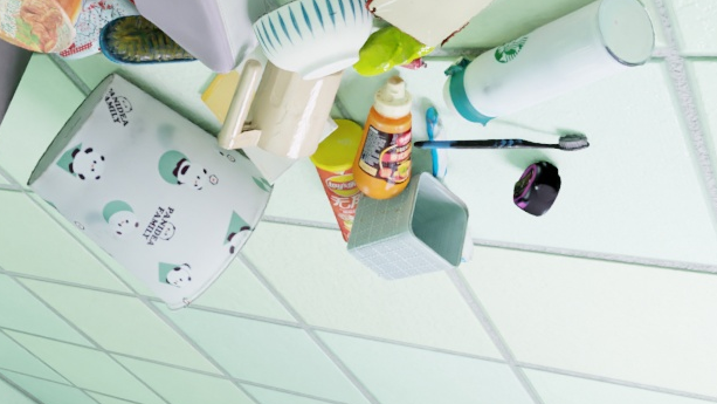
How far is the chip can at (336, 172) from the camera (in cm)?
134.3
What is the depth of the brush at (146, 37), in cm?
117.9
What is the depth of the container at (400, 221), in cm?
125.7
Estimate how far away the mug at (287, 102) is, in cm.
112.1
